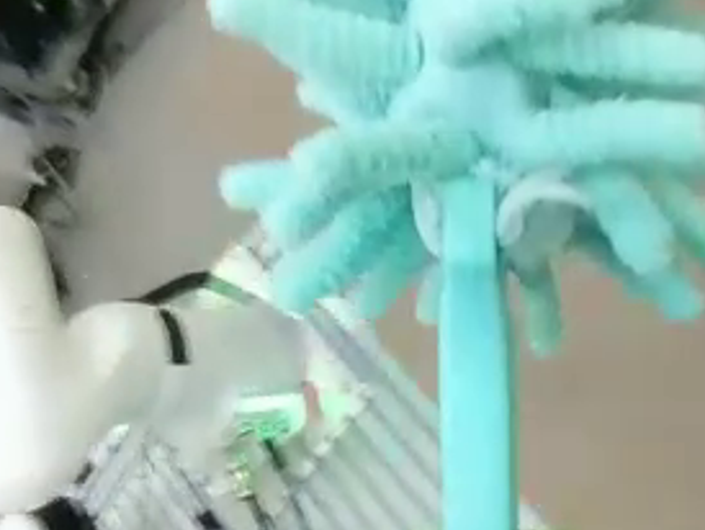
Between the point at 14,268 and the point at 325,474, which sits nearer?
the point at 14,268

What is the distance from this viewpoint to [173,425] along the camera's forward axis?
89.2 cm

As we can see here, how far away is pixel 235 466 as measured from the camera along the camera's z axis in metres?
0.948

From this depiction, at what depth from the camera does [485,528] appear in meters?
0.117

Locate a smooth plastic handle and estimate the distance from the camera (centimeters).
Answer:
(472,389), 12.3 centimeters

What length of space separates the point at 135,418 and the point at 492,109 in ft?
2.393

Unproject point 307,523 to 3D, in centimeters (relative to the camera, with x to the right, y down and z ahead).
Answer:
(-5.1, 27.1, 95.6)

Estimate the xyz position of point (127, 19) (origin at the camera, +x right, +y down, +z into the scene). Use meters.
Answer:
(-0.611, -0.667, 2.413)

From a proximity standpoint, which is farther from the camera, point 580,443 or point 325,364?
point 325,364

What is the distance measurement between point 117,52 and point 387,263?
2.424 m

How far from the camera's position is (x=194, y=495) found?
1.047 m

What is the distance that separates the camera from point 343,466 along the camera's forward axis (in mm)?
941

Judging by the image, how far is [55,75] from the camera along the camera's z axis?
7.715 ft

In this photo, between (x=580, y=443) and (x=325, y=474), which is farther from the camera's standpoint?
(x=325, y=474)

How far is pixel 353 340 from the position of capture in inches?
37.46

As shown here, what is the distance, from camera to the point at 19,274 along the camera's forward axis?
72.9 centimetres

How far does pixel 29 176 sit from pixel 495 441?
259.5 cm

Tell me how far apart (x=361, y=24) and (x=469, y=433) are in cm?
6.3
